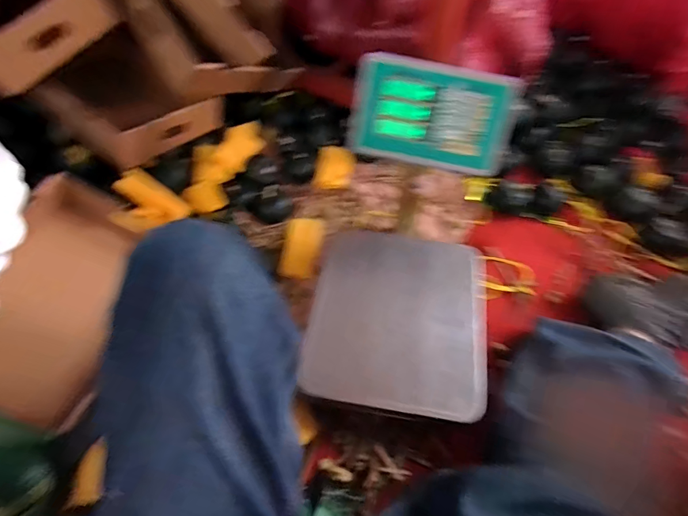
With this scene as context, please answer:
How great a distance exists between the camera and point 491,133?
59.0 centimetres

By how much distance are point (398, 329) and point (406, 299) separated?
58 mm

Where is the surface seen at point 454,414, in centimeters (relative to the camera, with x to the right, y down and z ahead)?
(16.6, 23.4, 54.7)

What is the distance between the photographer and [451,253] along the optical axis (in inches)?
28.21

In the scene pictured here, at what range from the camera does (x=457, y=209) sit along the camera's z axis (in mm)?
894

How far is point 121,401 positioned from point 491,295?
2.070 feet

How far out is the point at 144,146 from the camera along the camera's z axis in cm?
78.8

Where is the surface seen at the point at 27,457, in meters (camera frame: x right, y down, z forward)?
(-0.438, 0.278, 0.523)

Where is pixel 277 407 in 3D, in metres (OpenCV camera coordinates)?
(-0.065, 0.149, 0.368)

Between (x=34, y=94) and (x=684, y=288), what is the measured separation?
51.95 inches

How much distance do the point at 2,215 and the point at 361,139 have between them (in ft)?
1.72

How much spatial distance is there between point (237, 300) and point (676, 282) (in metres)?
0.82

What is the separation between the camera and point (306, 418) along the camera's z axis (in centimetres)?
62.6

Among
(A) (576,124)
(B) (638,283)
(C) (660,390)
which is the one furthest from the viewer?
(A) (576,124)

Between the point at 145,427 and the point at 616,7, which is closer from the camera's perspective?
the point at 145,427

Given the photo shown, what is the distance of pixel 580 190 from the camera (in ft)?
3.02

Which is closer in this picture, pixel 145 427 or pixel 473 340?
pixel 145 427

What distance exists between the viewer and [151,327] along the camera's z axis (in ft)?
0.97

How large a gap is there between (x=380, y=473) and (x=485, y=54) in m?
0.95

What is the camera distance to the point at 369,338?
0.61 metres

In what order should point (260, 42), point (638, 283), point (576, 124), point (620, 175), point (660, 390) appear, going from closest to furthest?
point (660, 390) < point (638, 283) < point (260, 42) < point (620, 175) < point (576, 124)

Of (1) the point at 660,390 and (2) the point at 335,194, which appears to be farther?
(2) the point at 335,194

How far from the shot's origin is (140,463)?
0.966 feet
